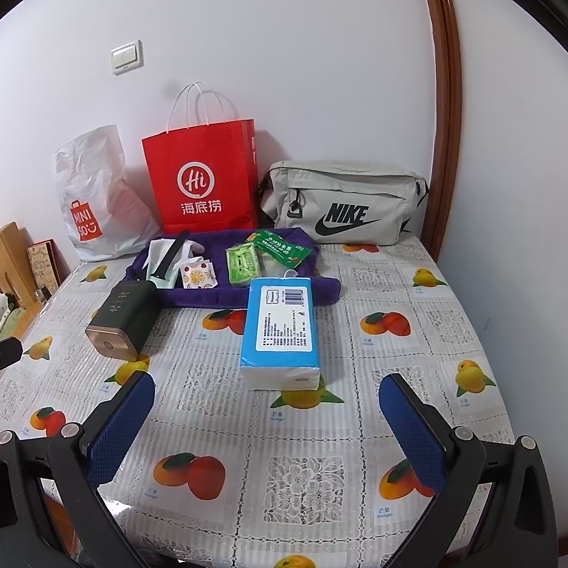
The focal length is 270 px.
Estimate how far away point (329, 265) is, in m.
0.52
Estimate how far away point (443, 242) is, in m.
0.65
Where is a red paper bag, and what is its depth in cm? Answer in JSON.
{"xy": [202, 170], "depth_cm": 51.2}
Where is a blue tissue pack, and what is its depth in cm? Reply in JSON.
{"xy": [279, 358], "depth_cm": 29.0}
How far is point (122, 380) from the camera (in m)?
0.34
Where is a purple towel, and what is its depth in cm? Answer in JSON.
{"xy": [326, 289], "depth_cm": 42.3}
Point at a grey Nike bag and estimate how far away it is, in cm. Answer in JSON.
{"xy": [338, 202], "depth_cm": 52.2}
